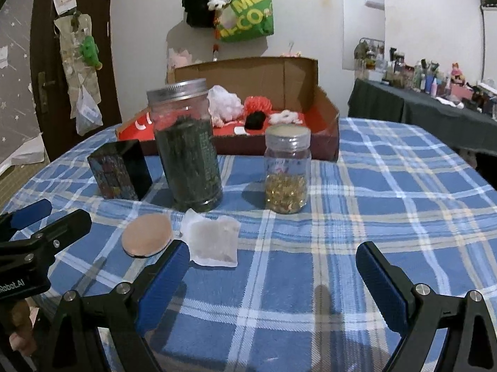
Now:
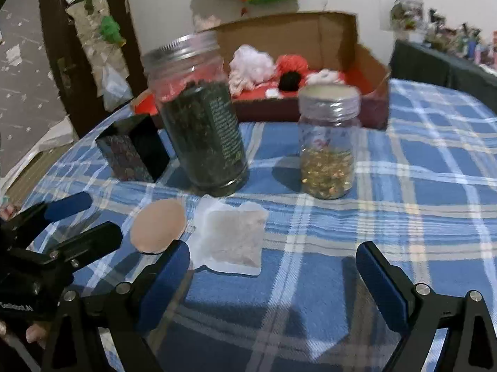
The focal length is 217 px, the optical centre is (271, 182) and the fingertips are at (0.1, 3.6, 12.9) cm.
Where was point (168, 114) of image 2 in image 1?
[165, 141]
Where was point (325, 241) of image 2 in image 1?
[287, 242]
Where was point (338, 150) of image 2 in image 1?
[294, 175]
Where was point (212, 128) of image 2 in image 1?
[199, 155]
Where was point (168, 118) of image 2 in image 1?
[164, 144]
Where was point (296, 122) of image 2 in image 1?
[261, 155]
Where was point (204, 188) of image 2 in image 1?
[187, 205]
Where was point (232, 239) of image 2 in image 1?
[213, 242]
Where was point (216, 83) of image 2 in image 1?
[203, 121]
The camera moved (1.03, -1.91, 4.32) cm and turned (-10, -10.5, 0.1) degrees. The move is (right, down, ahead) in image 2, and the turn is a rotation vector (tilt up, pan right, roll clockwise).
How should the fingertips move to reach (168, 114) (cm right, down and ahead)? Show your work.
Match in image 1: (165, 141)
Lens distortion: significant, but it mostly cancels in the depth
With the camera's turn undone = (165, 141) rotated by (10, 10.5, -0.1) degrees = (207, 104)
Shift in x = 207 − 168 = 39 px
Pixels from centre = 207 − 271 = -64 px
Depth = (focal length × move right − pixels from centre × move ahead) / shift = (217 × 1.03 − (-64) × 4.32) / 39 = (223.51 − (-276.48)) / 39 = 499.99 / 39 = 12.8 cm
Right of the camera ≈ -6.8 cm
Down from the camera ≈ -4.6 cm
From the fingertips = (right, down, depth) − fingertips = (-6.8, -4.6, 12.8) − (0.1, 3.6, 12.9) = (-6.9, -8.2, -0.1) cm
Would the fingertips close on that exact spot? no
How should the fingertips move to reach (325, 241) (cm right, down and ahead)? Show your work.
Match in image 1: (287, 242)
Lens distortion: small
With the camera's turn undone = (287, 242) rotated by (10, 10.5, -0.1) degrees = (327, 204)
Shift in y = 204 − 241 = -37 px
Pixels from centre = 204 − 182 = 22 px
Depth = (focal length × move down − pixels from centre × move ahead) / shift = (217 × (-1.91) − 22 × 4.32) / (-37) = (-414.47 − 95.04) / (-37) = -509.51 / (-37) = 13.8 cm
Right of the camera ≈ 3.6 cm
Down from the camera ≈ 3.9 cm
From the fingertips = (right, down, depth) − fingertips = (3.6, 3.9, 13.8) − (0.1, 3.6, 12.9) = (3.5, 0.3, 0.9) cm
Would the fingertips close on that exact spot? maybe
